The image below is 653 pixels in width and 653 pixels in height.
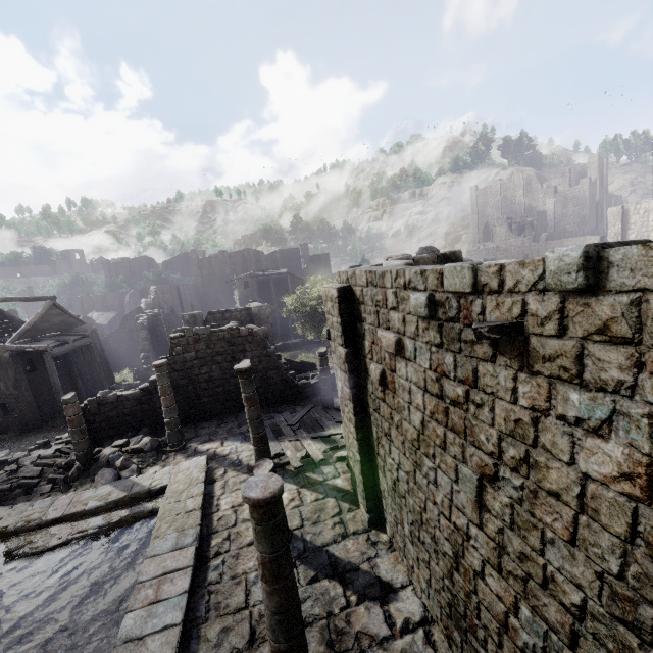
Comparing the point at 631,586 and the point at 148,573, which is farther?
the point at 148,573

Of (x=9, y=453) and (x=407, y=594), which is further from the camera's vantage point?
(x=9, y=453)

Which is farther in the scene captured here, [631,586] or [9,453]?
[9,453]

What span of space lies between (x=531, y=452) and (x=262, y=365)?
598 inches

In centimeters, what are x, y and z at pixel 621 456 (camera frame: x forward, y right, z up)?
(263, 238, -105)

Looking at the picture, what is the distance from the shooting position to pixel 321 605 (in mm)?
6945

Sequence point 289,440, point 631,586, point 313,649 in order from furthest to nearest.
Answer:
1. point 289,440
2. point 313,649
3. point 631,586

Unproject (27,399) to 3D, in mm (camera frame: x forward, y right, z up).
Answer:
(21094, -19347, -4713)

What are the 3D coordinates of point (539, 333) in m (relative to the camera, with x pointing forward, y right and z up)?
(3.21, 2.09, -0.07)

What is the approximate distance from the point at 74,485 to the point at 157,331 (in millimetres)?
19982

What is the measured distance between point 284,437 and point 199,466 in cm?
345

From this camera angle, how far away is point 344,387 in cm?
851

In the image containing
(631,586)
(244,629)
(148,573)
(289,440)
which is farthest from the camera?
(289,440)

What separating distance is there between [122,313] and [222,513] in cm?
5625

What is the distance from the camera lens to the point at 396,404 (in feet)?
21.2

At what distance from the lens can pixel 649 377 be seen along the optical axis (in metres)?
2.37

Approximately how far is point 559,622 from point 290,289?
42135 mm

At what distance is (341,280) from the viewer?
8.20 metres

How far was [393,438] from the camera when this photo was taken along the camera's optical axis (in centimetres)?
686

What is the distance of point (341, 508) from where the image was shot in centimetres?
962

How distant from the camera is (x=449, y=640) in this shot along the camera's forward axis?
19.5ft

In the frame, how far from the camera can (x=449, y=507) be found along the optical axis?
5.23 m

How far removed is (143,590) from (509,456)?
27.7ft
